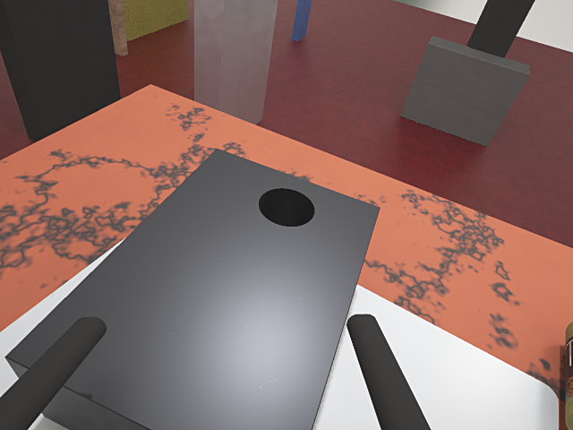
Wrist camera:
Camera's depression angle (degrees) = 42°
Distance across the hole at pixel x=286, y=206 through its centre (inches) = 1.6 in
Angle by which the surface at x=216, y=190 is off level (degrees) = 0°
